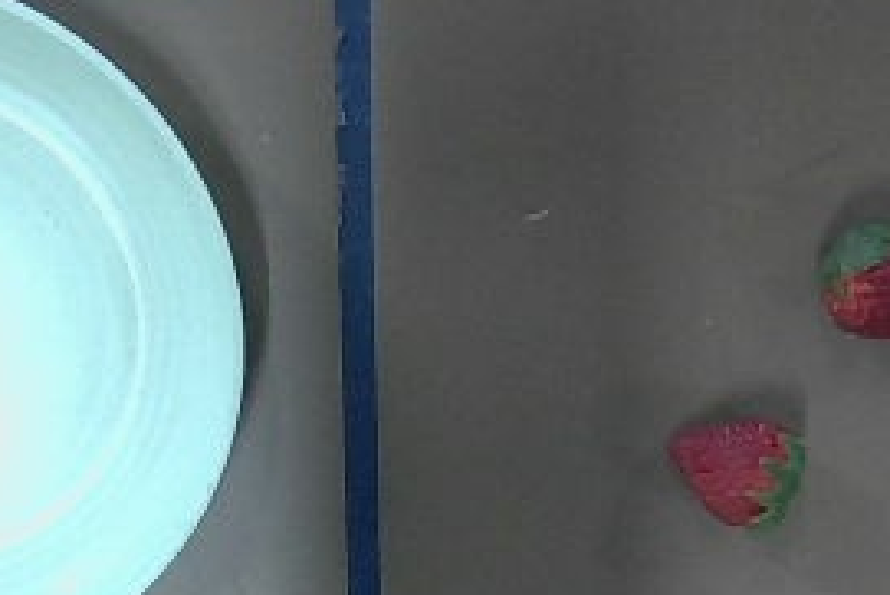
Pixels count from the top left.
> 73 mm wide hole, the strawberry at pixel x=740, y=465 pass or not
yep
